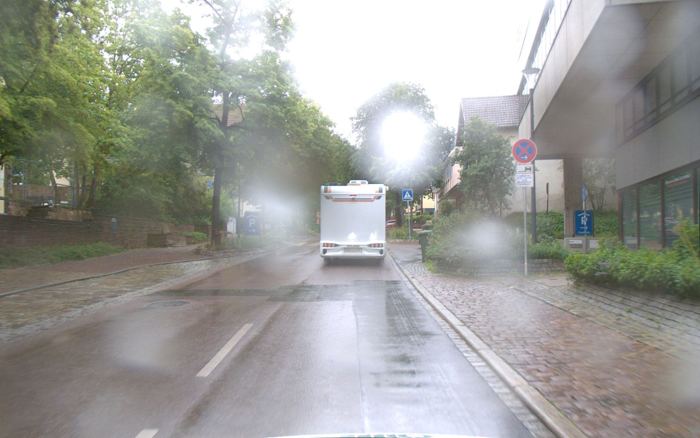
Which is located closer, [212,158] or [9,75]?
[9,75]

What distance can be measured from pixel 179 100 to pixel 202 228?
16629mm

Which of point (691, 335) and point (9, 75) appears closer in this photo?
point (691, 335)

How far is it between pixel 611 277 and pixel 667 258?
154cm

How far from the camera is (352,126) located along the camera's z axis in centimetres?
4897

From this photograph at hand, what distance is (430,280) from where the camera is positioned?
14670mm

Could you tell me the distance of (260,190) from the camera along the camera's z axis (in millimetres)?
33700

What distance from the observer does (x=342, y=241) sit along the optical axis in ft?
63.8

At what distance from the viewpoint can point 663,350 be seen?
21.3 ft

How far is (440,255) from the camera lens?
1617 centimetres

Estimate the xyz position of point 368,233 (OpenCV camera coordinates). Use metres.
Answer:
(0.43, 0.55, 19.47)

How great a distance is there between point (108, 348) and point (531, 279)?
960cm

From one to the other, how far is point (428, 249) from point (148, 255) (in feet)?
38.4

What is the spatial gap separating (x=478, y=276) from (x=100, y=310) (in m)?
8.83

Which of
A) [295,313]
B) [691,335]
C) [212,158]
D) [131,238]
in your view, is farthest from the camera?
[131,238]

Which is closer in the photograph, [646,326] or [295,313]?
[646,326]

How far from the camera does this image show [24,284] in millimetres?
13560

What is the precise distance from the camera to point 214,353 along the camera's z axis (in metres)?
6.89

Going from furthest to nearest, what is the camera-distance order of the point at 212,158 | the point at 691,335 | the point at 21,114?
the point at 212,158, the point at 21,114, the point at 691,335

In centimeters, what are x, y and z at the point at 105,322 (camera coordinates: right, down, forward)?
(-384, 156, 903)

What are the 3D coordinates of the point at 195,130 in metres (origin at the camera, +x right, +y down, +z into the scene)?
(-6.15, -3.12, 22.67)

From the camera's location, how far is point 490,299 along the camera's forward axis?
11.1 meters

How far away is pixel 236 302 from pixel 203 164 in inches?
681
